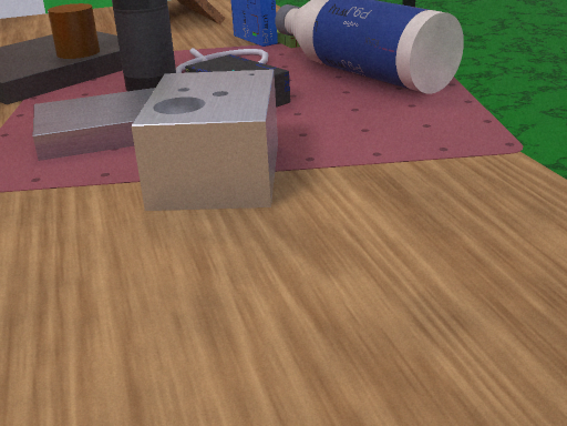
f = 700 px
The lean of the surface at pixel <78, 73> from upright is 0 deg.
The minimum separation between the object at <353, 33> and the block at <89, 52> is 131 mm.
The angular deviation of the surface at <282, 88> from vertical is 0 deg.
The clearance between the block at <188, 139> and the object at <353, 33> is 132 mm.
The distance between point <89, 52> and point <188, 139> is 331 mm.
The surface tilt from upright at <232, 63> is 90 deg.
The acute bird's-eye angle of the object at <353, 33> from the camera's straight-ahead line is 36 deg.
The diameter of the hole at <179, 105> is 32 mm.
